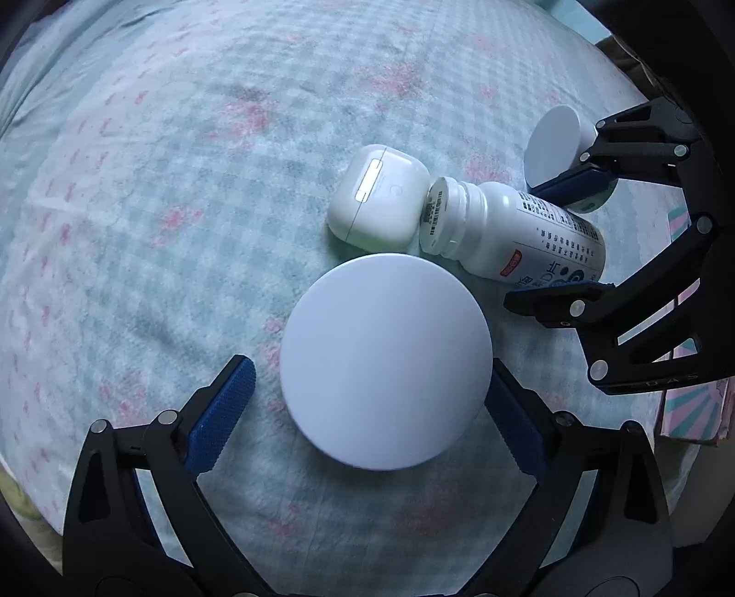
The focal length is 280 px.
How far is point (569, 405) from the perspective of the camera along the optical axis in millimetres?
141

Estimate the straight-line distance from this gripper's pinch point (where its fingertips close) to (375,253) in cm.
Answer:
4.9

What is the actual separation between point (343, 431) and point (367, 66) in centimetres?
22.3

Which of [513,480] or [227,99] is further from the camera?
[227,99]

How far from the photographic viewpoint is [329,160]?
0.479 feet

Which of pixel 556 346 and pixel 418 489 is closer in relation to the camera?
pixel 418 489

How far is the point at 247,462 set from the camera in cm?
10.7

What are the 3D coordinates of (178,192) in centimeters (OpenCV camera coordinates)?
(-10.8, -5.1, 12.9)

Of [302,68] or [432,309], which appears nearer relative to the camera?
[432,309]

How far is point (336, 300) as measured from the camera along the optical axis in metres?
0.081

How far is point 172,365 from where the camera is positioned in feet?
0.363

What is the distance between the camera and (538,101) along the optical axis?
0.191 meters

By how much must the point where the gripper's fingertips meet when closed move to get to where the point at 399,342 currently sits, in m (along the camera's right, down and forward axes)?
(0.009, -0.017, -0.049)

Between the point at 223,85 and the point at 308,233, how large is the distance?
0.138 m

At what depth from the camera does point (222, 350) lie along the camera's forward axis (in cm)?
11.7

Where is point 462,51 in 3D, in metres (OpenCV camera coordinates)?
(0.089, -0.216, 0.188)

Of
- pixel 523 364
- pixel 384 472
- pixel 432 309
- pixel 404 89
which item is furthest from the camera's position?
pixel 404 89

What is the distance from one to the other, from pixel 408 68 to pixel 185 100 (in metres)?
0.168

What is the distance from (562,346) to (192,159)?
25.9cm

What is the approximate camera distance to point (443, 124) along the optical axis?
0.538 ft

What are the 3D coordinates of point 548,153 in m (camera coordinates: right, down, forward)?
(0.118, -0.084, 0.144)

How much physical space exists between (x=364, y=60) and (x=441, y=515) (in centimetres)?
30.7

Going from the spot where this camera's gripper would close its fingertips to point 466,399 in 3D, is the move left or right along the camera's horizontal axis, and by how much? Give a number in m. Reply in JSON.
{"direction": "right", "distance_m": 0.032}

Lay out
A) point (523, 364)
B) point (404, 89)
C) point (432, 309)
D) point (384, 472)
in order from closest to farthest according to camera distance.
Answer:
point (432, 309) < point (384, 472) < point (523, 364) < point (404, 89)

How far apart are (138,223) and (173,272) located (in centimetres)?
4.4

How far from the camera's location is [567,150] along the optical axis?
125 millimetres

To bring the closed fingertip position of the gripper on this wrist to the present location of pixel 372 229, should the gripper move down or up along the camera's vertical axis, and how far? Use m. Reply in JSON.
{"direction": "up", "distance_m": 0.058}
